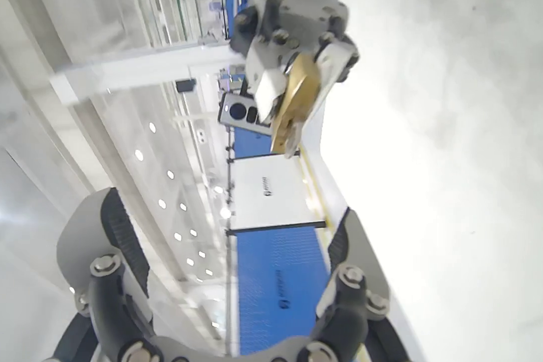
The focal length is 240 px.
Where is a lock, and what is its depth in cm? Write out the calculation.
Position in the image: (294, 110)
Edges: (281, 101), (311, 111)
Span in pixels = √((311 - 281)² + (111 - 101)²) = 32 px
Real span ≈ 1.6 cm
Distance from the camera = focal length · real span / span in pixels = 240 · 1.6 / 32 = 12.0 cm
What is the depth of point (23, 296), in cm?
297.8
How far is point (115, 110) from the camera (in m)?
4.47
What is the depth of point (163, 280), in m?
5.69
